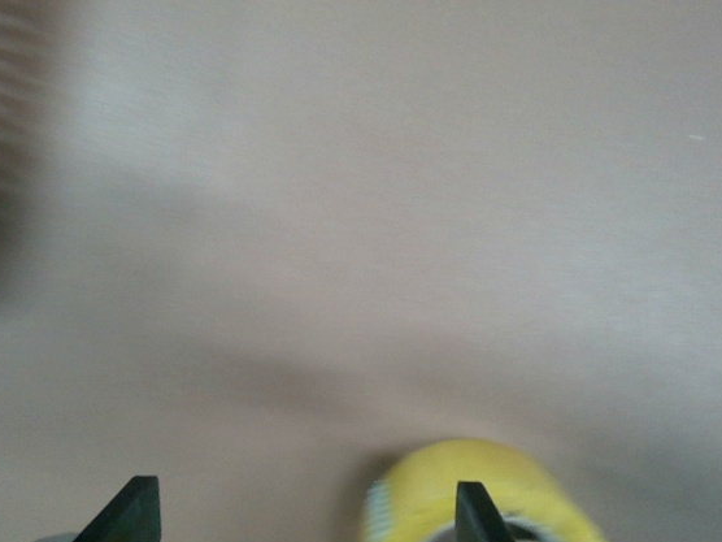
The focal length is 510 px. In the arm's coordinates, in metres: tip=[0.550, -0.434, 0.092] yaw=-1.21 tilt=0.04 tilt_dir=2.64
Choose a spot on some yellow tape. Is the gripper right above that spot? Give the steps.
Yellow tape: pixel (409, 506)
Going straight down, the gripper lands at: (327, 416)
Gap right in the picture: about 0.038 m
Gap up in the picture: about -0.026 m
Picture right, in the arm's axes = (cos(yaw), sin(yaw)) = (cos(-1.21), sin(-1.21)) = (0.353, -0.936)
Picture up, in the arm's axes = (-sin(yaw), cos(yaw)) = (0.936, 0.353)
Move = gap right * picture right + gap up * picture up = 0.038 * (0.353, -0.936) + (-0.026) * (0.936, 0.353) = (-0.011, -0.045) m
New position = tip + move = (0.550, -0.434) + (-0.011, -0.045) = (0.539, -0.479) m
Length of the move = sqrt((-0.011)^2 + (-0.045)^2) = 0.046 m
Lined up (within 0.02 m)? 0.046 >= 0.02, so no
